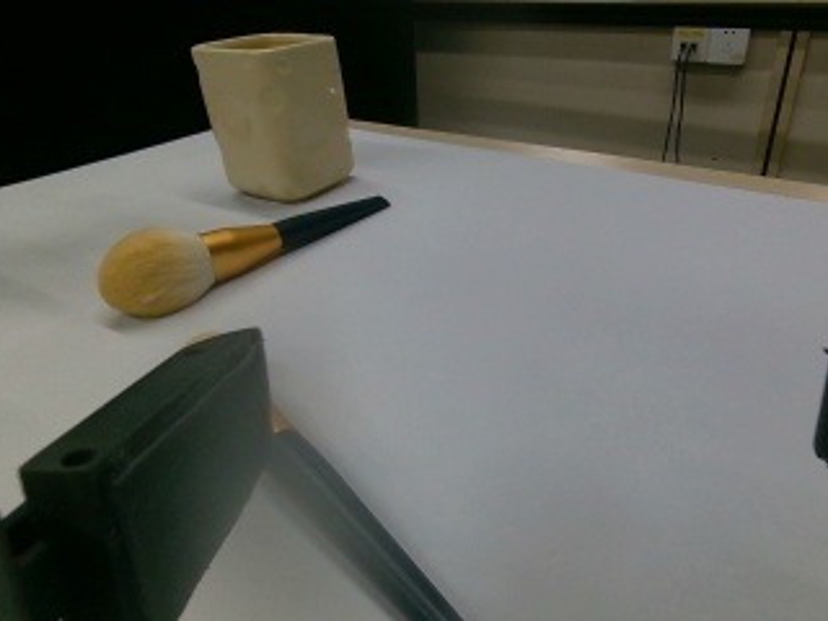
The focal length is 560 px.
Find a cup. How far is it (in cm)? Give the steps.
Position in the image: (267, 73)
Endpoints: (212, 128), (345, 106)
Apparent size = sqrt((345 - 212)**2 + (128 - 106)**2) = 135 px
Real size ~ 9.7 cm
Distance = focal length * real size / apparent size = 560 * 9.7 / 135 = 40.2 cm
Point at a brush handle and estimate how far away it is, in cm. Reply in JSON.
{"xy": [314, 226], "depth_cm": 36.8}
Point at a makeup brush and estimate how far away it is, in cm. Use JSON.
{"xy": [166, 265], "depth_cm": 28.8}
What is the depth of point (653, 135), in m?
1.499
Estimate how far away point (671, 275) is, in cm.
31.4
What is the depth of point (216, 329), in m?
0.285
